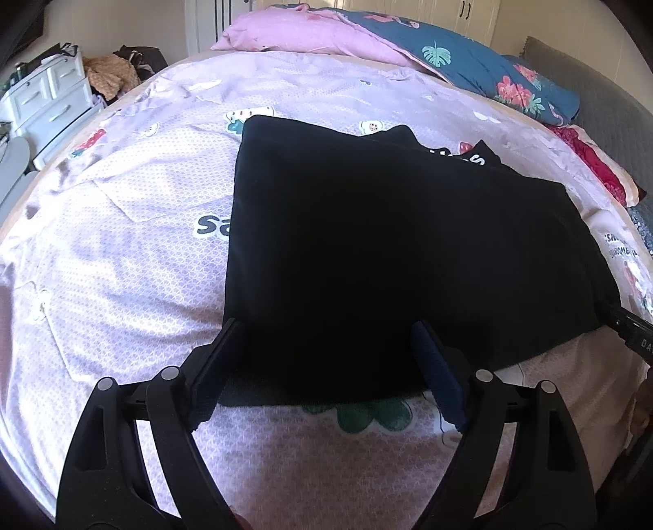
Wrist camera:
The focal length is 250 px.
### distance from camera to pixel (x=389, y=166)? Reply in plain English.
Around 0.187 m.

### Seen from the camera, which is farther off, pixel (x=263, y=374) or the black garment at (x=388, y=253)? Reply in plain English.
The black garment at (x=388, y=253) lies farther out.

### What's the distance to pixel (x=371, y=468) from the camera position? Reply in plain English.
Estimated at 0.086 m.

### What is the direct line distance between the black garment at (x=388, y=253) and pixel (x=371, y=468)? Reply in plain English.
Approximately 0.119 m.

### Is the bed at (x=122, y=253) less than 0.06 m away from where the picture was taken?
Nope.

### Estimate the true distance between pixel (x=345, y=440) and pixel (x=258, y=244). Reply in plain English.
Best guess: 0.114 m.

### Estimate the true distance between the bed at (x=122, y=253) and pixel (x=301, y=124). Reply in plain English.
It's about 0.177 m.

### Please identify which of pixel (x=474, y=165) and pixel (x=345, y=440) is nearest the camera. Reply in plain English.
Pixel (x=345, y=440) is closer.

